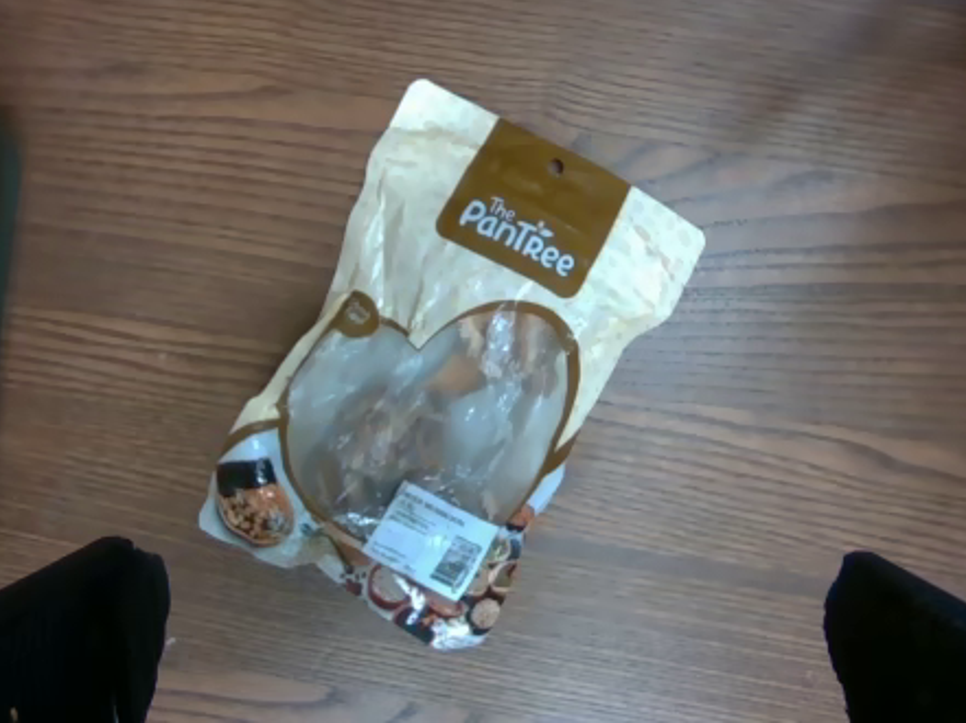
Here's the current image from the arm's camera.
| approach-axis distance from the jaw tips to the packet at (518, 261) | 22 centimeters |
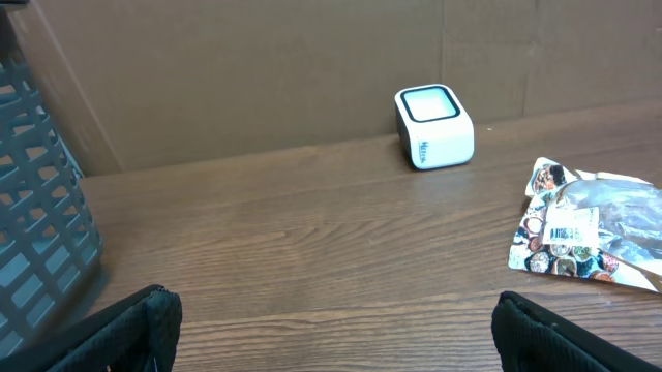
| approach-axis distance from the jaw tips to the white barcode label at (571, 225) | 18 centimeters |
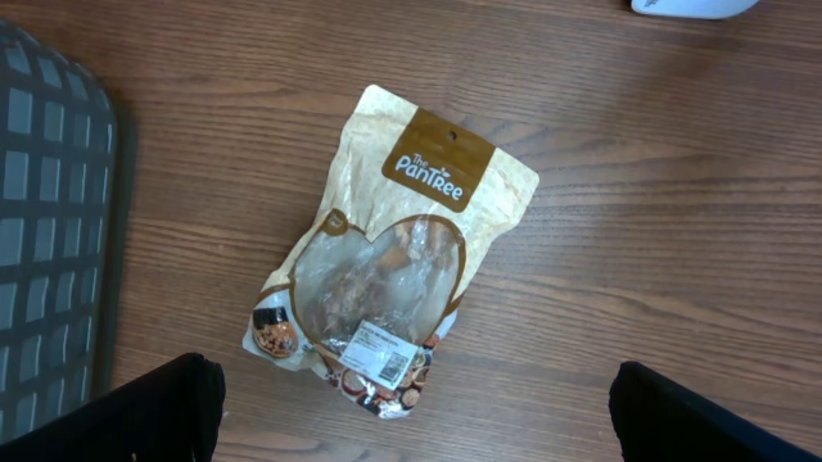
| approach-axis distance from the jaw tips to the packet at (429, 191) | 22 centimeters |
